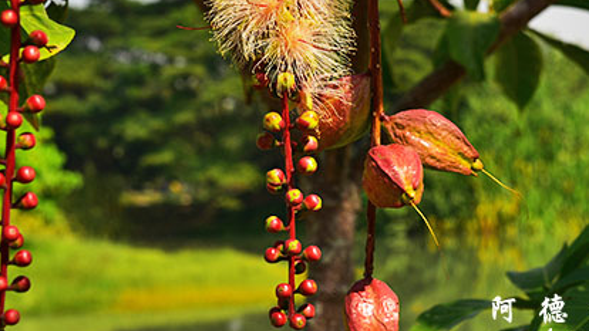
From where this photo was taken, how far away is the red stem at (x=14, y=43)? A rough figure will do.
From where the picture was taken, the red stem at (x=14, y=43) is about 57 cm away.

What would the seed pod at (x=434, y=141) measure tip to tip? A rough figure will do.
Judging from the image, the seed pod at (x=434, y=141) is about 5 cm long.

